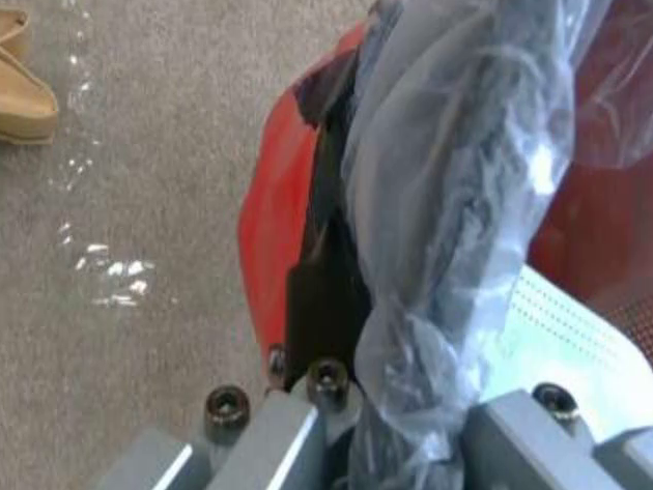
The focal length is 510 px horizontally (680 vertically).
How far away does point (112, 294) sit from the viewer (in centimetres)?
38.5

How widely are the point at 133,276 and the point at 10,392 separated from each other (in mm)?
104

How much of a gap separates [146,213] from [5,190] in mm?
103

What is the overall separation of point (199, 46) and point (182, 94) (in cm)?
4.0

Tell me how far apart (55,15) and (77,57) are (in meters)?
0.03

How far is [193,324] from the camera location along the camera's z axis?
0.41m

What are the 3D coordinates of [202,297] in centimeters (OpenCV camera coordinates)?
(-10.3, 3.3, 41.5)

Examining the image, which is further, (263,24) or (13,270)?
(263,24)

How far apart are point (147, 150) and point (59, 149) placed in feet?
0.22

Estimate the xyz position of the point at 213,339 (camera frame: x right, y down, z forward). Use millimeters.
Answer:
(-93, 58, 411)

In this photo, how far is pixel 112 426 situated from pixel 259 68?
0.884 ft

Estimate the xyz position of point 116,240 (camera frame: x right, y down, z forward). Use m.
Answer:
(-0.167, -0.002, 0.396)

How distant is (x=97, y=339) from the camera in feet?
1.23

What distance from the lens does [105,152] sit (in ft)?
1.33

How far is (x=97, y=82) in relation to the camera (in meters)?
0.41

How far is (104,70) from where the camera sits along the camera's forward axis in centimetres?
41.8

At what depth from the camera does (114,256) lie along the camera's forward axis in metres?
0.39

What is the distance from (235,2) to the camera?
1.561ft

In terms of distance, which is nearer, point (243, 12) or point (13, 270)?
point (13, 270)

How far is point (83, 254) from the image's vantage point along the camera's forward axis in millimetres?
383

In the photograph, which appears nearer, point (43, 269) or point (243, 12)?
point (43, 269)
